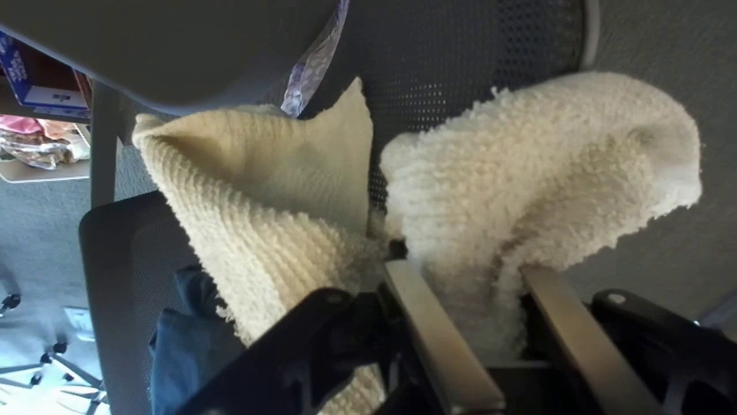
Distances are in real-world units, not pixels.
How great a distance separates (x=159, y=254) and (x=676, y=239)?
2007mm

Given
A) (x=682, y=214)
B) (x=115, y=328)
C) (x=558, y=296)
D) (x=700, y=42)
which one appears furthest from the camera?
(x=682, y=214)

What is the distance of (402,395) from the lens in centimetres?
8.6

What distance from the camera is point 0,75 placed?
1.177 meters

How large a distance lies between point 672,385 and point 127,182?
1.946m

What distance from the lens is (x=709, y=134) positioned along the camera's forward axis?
1455mm

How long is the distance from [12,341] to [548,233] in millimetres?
3494

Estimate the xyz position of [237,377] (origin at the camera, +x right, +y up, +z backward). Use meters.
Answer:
(-0.027, -0.033, -0.085)

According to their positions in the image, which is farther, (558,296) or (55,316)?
(55,316)

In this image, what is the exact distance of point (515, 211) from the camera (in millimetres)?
123

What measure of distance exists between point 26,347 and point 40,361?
0.128 m

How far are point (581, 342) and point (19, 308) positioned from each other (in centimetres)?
310.1

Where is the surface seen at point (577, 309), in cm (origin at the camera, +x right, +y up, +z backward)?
(5.2, -2.5, -10.7)

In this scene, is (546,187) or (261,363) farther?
(546,187)

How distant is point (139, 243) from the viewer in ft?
1.494

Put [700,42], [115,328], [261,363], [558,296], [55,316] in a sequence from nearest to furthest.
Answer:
[261,363], [558,296], [115,328], [700,42], [55,316]

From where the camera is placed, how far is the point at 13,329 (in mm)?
2541

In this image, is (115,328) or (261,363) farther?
(115,328)

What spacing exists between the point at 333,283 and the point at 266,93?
19.57 inches

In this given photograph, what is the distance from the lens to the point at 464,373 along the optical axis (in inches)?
3.18

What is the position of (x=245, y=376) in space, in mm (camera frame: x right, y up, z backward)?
(-25, -34, -85)

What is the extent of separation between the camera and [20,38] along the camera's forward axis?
53.5 cm

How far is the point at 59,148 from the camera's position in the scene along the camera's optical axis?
144.4 cm
